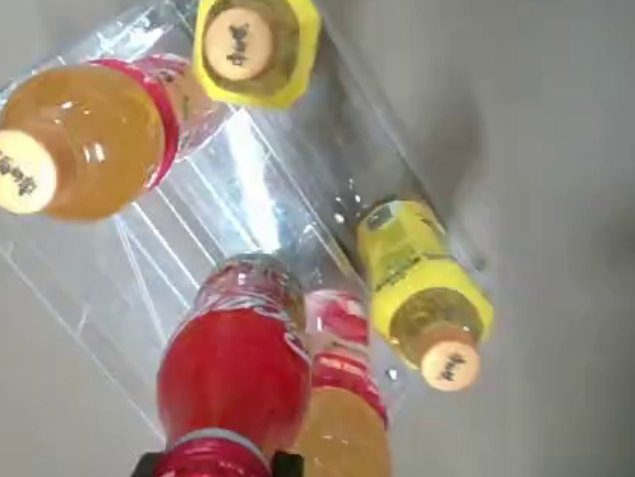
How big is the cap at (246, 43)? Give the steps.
Real size ≈ 2.9 cm
Edge pixels: (204, 43), (274, 43)
Size in the image = 274 - 204 = 70 px
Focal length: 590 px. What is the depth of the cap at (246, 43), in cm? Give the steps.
Depth = focal length * real size / size in the image = 590 * 2.9 / 70 = 24.4 cm
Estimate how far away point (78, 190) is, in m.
0.221
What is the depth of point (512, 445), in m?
0.561
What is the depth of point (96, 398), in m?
0.599
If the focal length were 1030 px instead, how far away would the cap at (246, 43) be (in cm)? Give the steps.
Depth = focal length * real size / size in the image = 1030 * 2.9 / 70 = 42.7 cm
